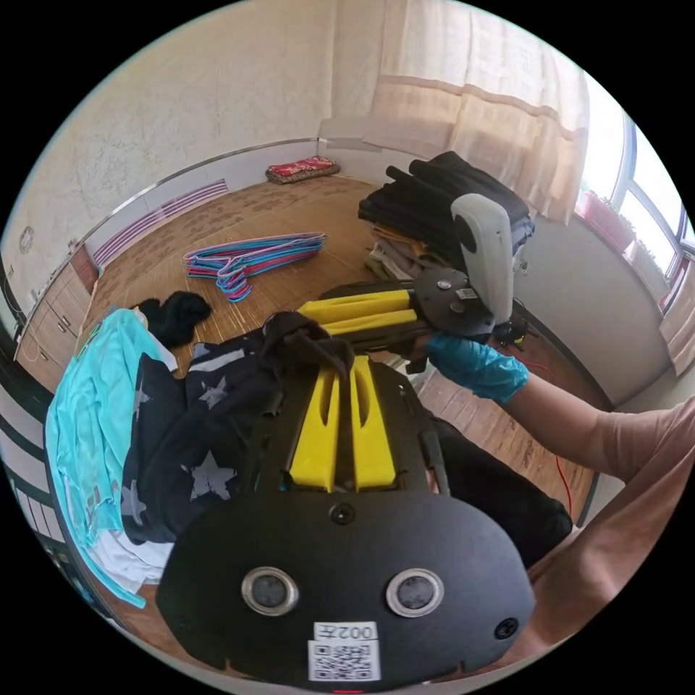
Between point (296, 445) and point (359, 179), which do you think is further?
point (359, 179)

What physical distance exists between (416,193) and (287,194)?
1.218 m

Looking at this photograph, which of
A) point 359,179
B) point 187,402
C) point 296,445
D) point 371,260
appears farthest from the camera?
point 359,179

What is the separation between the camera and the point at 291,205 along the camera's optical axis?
95.1 centimetres

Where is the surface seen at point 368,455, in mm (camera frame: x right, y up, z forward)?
(6, -36, 67)

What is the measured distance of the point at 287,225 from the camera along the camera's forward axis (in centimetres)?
77.9

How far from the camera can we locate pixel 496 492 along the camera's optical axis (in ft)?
0.697

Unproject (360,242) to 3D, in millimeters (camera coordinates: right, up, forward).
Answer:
(32, 410, 691)

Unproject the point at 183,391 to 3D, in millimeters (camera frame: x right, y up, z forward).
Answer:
(-315, -69, 304)

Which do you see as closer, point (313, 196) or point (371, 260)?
point (371, 260)

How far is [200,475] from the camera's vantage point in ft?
0.716

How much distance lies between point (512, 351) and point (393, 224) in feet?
4.034

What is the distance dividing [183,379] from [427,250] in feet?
1.899

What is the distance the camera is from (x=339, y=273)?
0.577 metres

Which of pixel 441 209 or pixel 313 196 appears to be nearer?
pixel 441 209

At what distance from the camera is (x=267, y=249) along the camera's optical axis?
1.605 feet

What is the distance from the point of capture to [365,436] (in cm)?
7.4

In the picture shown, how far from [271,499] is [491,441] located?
1.142 m

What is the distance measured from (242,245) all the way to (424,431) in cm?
71.5

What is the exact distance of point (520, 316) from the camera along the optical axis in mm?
1236

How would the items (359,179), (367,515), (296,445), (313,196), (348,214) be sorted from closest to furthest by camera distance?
(367,515), (296,445), (348,214), (313,196), (359,179)

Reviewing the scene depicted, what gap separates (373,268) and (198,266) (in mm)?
561

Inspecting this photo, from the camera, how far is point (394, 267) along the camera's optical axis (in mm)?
506
